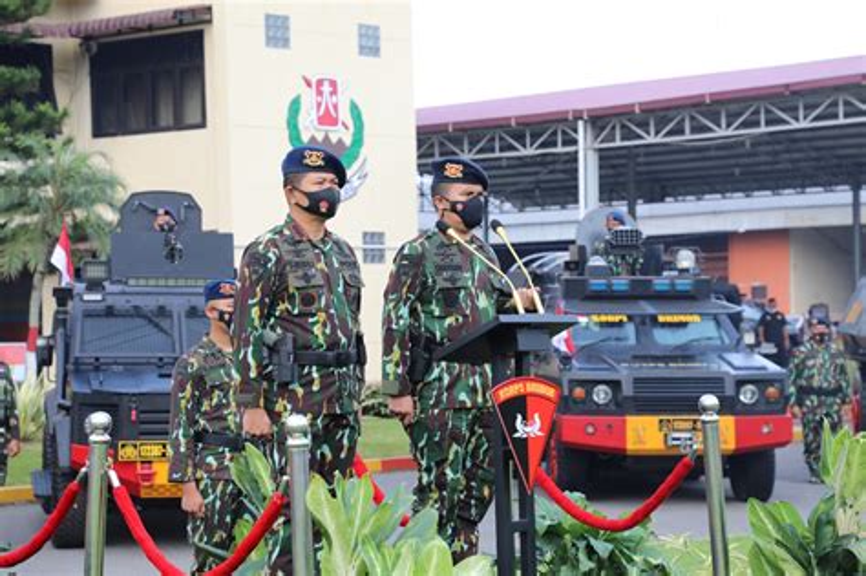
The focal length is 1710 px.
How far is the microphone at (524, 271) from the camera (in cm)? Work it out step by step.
Opposite edges: (493, 219), (544, 311)
True size across the view ≈ 40.7 cm
Size in pixels = √((544 − 493)² + (311 − 219)²) = 105 px
Distance = focal length × true size ÷ size in pixels = 1710 × 40.7 ÷ 105 = 662.8 cm
